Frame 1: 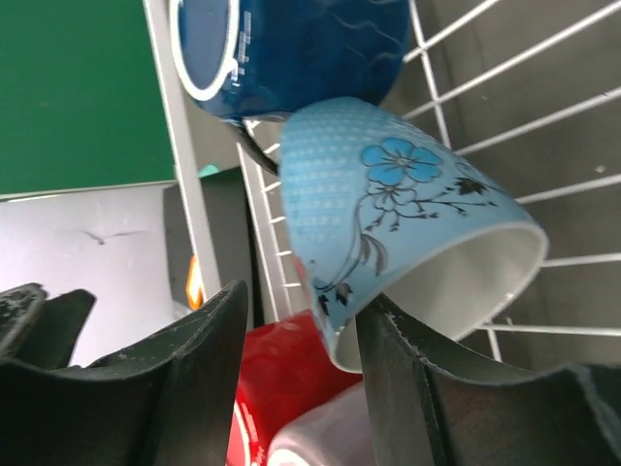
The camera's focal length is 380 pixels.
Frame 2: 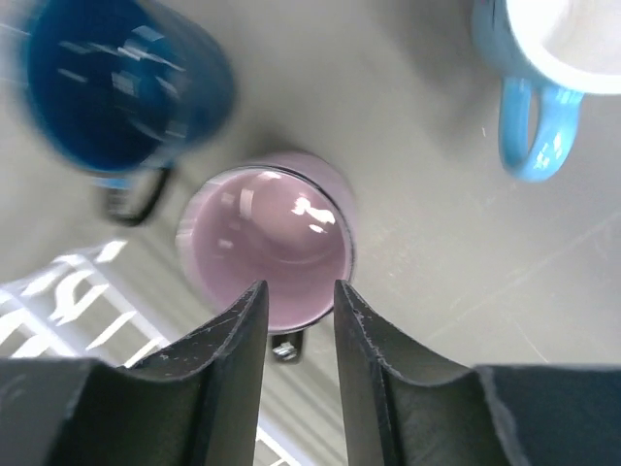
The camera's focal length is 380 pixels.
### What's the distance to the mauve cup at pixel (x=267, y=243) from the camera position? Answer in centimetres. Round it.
26

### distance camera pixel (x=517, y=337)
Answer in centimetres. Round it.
28

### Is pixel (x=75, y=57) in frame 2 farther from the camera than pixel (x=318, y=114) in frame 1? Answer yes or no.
yes

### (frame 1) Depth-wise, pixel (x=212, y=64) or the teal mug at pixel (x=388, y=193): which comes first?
teal mug at pixel (x=388, y=193)

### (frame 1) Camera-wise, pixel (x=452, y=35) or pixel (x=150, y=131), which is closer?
pixel (x=452, y=35)

